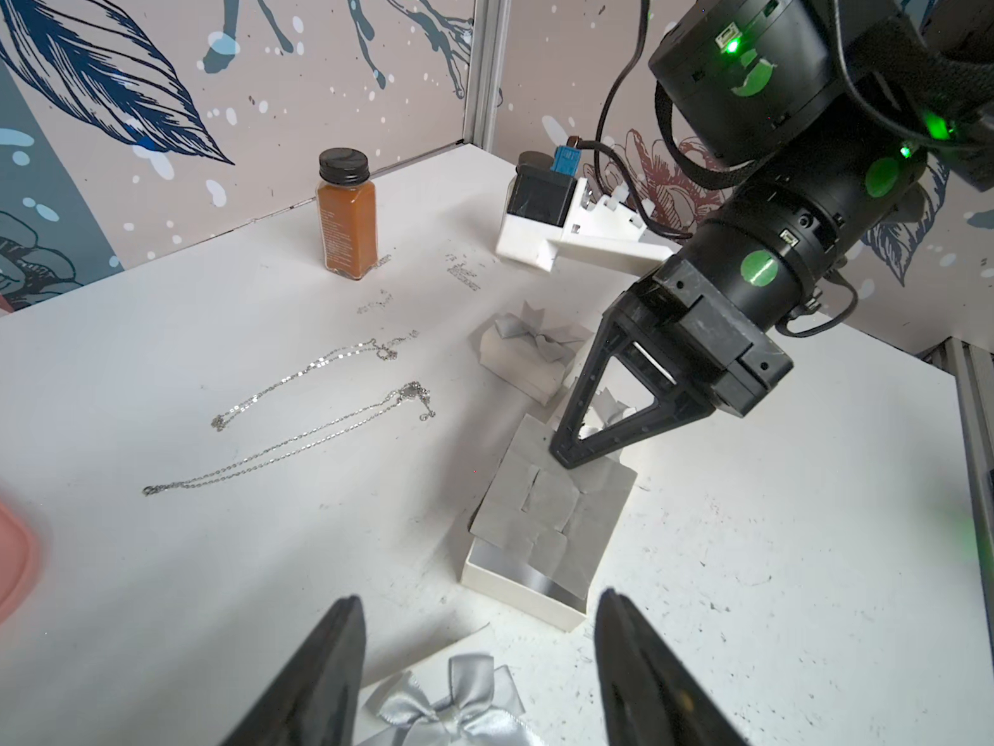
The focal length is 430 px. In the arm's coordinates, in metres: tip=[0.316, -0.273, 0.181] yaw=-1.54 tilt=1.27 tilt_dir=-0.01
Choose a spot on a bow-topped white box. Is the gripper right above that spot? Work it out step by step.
Bow-topped white box: pixel (451, 717)
Where the gripper would land: (442, 721)
Error right in the image ≈ 0.004 m
Error up in the image ≈ 0.001 m
Image right, in the arm's axes = (cos(yaw), sin(yaw)) = (cos(-1.54), sin(-1.54)) = (0.031, -1.000)
Image up, in the arm's axes = (-sin(yaw), cos(yaw)) = (1.000, 0.031)
Move = error right * image right + error up * image up = 0.004 * (0.031, -1.000) + 0.001 * (1.000, 0.031) = (0.001, -0.004) m
Goal = tip + move = (0.316, -0.273) + (0.001, -0.004) = (0.317, -0.277) m
Distance to move = sqrt(0.001^2 + (-0.004)^2) = 0.004 m
Lined up (within 0.02 m)? 0.004 < 0.02, so yes
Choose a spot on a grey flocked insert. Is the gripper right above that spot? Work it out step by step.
Grey flocked insert: pixel (552, 520)
Where the gripper would land: (442, 721)
Error right in the image ≈ 0.052 m
Error up in the image ≈ 0.075 m
Image right, in the arm's axes = (cos(yaw), sin(yaw)) = (cos(-1.54), sin(-1.54)) = (0.031, -1.000)
Image up, in the arm's axes = (-sin(yaw), cos(yaw)) = (1.000, 0.031)
Move = error right * image right + error up * image up = 0.052 * (0.031, -1.000) + 0.075 * (1.000, 0.031) = (0.077, -0.050) m
Goal = tip + move = (0.316, -0.273) + (0.077, -0.050) = (0.393, -0.323) m
Distance to move = sqrt(0.077^2 + (-0.050)^2) = 0.092 m
Lined up (within 0.02 m)? 0.092 >= 0.02, so no
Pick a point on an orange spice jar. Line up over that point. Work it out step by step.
Orange spice jar: pixel (347, 213)
Where the gripper would land: (442, 721)
Error right in the image ≈ -0.108 m
Error up in the image ≈ 0.337 m
Image right, in the arm's axes = (cos(yaw), sin(yaw)) = (cos(-1.54), sin(-1.54)) = (0.031, -1.000)
Image up, in the arm's axes = (-sin(yaw), cos(yaw)) = (1.000, 0.031)
Move = error right * image right + error up * image up = -0.108 * (0.031, -1.000) + 0.337 * (1.000, 0.031) = (0.334, 0.118) m
Goal = tip + move = (0.316, -0.273) + (0.334, 0.118) = (0.650, -0.155) m
Distance to move = sqrt(0.334^2 + 0.118^2) = 0.354 m
Lined up before moving (within 0.02 m)? 0.354 >= 0.02, so no
